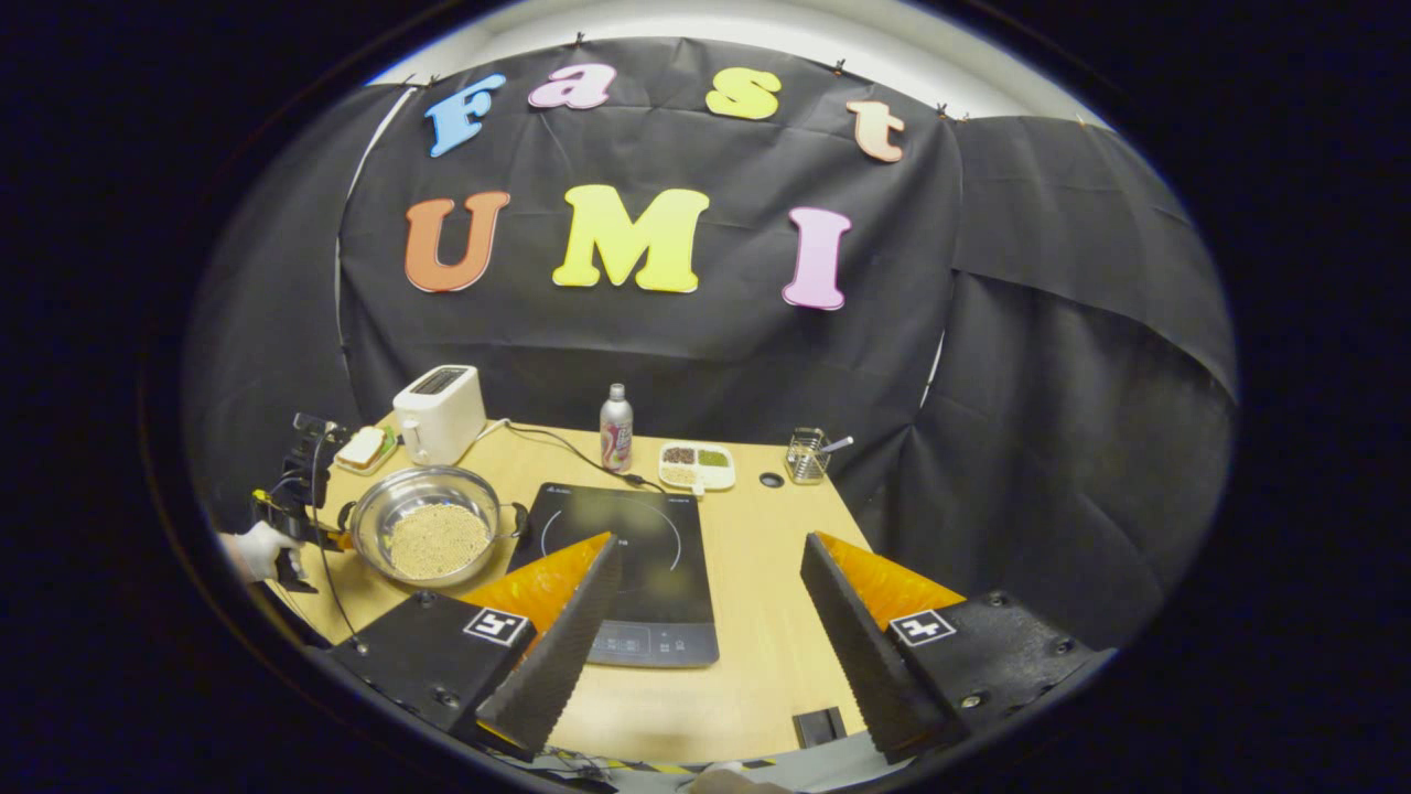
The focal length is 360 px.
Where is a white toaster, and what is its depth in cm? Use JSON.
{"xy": [438, 406], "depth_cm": 54.2}
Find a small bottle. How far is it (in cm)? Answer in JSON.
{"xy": [614, 417], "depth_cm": 65.5}
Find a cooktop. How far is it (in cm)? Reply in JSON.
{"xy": [658, 626], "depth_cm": 33.6}
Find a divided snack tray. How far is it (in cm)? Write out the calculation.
Pixel: (692, 464)
Endpoints: (658, 468), (733, 468)
Apparent size = 733 - 658 = 75 px
Actual size ~ 15.8 cm
Depth = focal length * actual size / apparent size = 360 * 15.8 / 75 = 75.8 cm
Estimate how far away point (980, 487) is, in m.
0.693
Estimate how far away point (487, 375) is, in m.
0.853
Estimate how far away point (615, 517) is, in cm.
52.3
